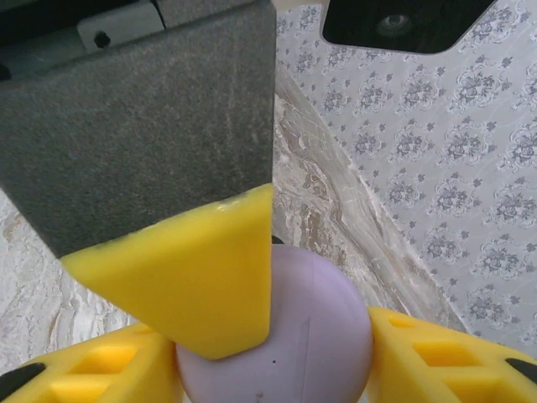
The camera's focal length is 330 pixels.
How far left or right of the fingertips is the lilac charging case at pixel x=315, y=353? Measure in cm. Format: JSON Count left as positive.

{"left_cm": -0.9}

